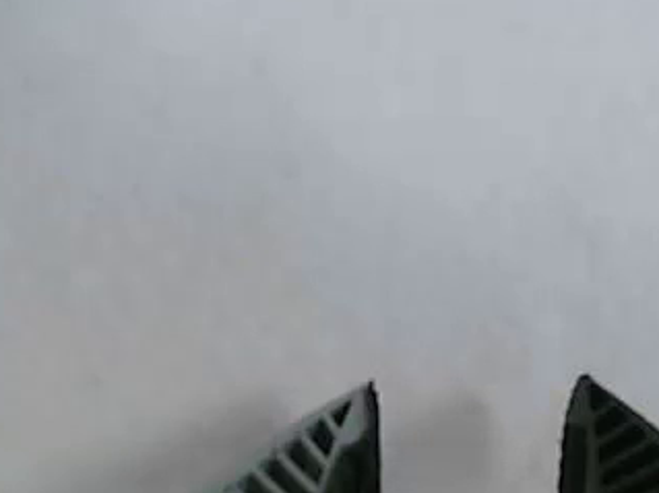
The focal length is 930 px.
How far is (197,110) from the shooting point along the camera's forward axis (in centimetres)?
14.0

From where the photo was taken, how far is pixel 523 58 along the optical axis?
0.138 metres

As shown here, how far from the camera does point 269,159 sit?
0.456ft

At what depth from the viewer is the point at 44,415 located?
0.138m

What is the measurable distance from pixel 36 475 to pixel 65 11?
67 mm

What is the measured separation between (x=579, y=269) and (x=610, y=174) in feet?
0.050

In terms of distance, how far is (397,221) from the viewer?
0.451ft

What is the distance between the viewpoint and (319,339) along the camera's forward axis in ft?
0.449

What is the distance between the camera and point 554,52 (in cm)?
13.8

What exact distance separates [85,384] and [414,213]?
53mm

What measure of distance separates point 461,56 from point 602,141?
0.97 inches

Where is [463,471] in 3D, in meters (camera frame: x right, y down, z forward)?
(0.020, 0.033, 0.134)

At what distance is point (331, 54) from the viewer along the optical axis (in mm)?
140

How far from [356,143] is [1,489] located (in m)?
0.070

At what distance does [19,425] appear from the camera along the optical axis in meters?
0.138

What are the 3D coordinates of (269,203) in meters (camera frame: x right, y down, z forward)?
(-0.009, -0.006, 0.139)

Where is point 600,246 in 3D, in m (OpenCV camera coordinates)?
(0.040, 0.000, 0.136)

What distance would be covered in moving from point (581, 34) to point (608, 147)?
1.8 cm
